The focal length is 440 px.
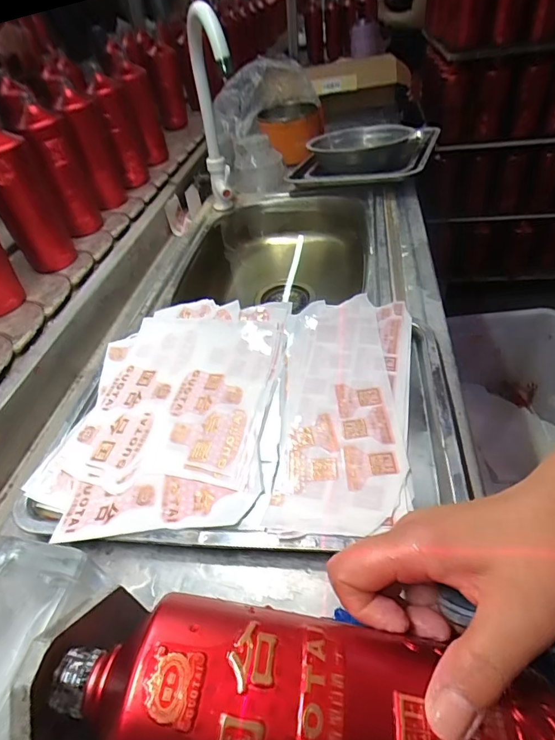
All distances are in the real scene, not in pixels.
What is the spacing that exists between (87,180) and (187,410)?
0.60 m

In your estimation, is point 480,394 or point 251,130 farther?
point 480,394

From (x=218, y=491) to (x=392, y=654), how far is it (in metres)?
0.22

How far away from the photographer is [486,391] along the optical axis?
1324mm

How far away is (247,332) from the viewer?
21.09 inches

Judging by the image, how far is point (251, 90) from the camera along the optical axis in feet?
3.25

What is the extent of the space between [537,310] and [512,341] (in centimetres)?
10.4

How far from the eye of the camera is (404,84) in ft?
4.03

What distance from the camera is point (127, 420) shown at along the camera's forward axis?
46.2cm

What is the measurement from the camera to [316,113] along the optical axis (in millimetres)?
1021

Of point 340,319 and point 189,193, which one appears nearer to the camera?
point 340,319

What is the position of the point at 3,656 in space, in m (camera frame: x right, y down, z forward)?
(-0.172, 0.180, 0.270)

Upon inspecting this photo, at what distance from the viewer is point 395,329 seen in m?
0.50

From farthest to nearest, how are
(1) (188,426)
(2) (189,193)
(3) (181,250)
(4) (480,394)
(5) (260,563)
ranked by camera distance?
(4) (480,394) > (2) (189,193) > (3) (181,250) > (1) (188,426) > (5) (260,563)

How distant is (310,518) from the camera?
34.2cm

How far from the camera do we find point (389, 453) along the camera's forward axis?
15.17 inches

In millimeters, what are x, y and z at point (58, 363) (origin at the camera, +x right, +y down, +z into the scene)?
(-281, -8, 562)

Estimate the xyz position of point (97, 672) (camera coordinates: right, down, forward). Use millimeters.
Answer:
(-81, 136, 193)

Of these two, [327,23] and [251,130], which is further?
[327,23]

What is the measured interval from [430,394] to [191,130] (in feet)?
3.75

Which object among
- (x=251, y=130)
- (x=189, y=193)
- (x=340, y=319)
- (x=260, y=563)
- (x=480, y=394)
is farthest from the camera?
(x=480, y=394)

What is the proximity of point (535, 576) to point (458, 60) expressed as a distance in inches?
64.62

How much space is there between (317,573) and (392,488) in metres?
0.09
